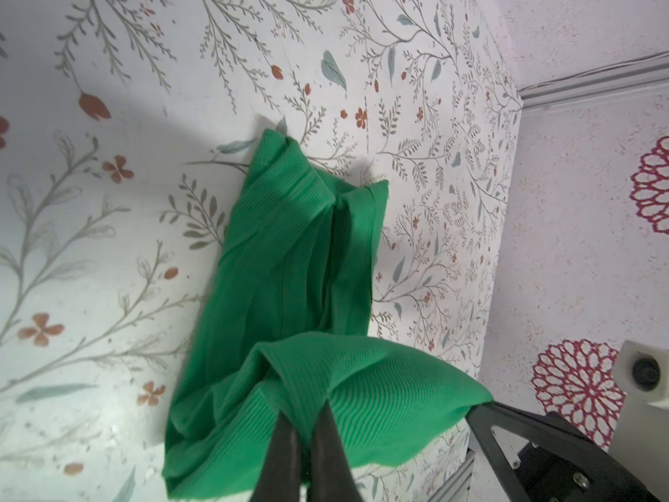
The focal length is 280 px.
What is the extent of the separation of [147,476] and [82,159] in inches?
6.43

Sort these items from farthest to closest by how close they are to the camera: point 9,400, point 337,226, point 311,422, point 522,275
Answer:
1. point 522,275
2. point 337,226
3. point 9,400
4. point 311,422

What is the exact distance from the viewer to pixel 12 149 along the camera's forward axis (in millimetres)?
100

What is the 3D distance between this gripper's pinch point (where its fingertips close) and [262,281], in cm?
10.1

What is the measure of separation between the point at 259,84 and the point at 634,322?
2.299ft

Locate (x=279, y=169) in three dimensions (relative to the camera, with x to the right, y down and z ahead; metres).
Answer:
(-0.037, -0.050, 0.180)

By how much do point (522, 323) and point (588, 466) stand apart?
1.711ft

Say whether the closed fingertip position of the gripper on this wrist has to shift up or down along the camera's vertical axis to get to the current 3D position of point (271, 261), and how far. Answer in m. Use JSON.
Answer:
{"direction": "up", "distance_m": 0.044}

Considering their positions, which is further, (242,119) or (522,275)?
(522,275)

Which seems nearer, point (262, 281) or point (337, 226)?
point (262, 281)

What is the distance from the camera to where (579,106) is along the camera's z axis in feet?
2.005

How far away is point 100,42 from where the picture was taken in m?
0.116

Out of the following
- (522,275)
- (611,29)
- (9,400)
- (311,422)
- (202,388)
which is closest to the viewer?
(311,422)

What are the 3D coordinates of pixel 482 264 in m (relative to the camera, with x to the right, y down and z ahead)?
(0.252, 0.022, 0.512)

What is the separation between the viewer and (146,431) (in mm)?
148

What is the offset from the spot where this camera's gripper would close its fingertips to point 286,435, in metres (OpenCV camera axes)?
(-0.003, -0.005, -0.022)

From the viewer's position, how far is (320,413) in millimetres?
81

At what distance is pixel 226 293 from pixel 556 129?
2.468 feet

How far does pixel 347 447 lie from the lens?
10.7 centimetres

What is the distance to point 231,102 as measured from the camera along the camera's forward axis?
0.163 meters

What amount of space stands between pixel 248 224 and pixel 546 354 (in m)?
0.677

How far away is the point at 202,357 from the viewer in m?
0.160

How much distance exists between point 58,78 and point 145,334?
0.117 m

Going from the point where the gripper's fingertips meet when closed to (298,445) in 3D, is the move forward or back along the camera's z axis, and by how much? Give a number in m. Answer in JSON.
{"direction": "back", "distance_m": 0.024}

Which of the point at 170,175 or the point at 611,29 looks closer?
the point at 170,175

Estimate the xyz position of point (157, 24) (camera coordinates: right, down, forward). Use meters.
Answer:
(-0.089, -0.106, 0.131)

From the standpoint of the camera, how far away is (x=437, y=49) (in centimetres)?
32.6
